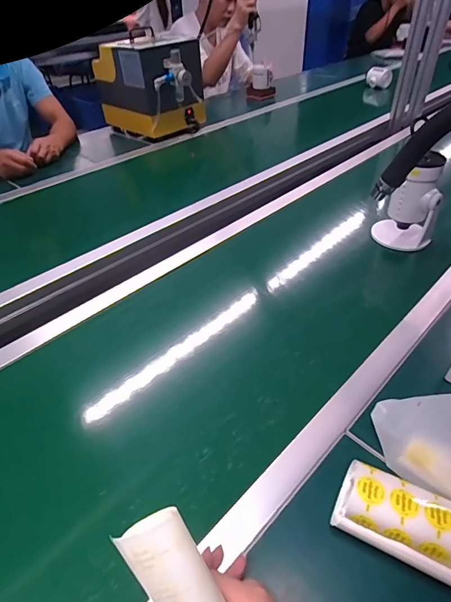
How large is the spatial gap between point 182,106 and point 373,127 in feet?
2.458

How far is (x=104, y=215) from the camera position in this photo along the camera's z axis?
160.7 cm

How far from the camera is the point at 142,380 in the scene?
1293mm

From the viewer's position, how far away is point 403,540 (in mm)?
373

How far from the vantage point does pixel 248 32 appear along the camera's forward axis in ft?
5.412

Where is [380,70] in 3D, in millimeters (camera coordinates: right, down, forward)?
(754, -1121, 1867)

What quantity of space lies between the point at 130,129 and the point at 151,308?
0.674 m

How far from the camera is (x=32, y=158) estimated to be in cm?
120.2

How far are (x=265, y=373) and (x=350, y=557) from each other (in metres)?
0.241

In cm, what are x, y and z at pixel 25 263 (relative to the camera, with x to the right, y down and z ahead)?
(-83.3, -15.8, 159.4)

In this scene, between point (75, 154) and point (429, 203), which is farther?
point (75, 154)

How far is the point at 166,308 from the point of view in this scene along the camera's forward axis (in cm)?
145.7

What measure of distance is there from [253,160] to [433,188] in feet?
4.508

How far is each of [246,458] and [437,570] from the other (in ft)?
0.714

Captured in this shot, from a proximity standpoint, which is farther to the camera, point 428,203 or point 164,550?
point 428,203

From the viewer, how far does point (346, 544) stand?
1.317 feet

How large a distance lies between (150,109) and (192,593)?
1.349 metres

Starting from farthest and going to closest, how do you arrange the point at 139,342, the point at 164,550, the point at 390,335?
the point at 139,342 → the point at 390,335 → the point at 164,550

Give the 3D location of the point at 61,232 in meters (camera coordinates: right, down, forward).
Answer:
(-0.685, -0.285, 1.601)

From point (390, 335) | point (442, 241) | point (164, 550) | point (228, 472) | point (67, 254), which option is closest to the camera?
point (164, 550)

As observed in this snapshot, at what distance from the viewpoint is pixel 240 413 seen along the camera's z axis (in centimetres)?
52.7

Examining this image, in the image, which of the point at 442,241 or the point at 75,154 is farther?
the point at 75,154

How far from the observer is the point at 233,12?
172.5 cm
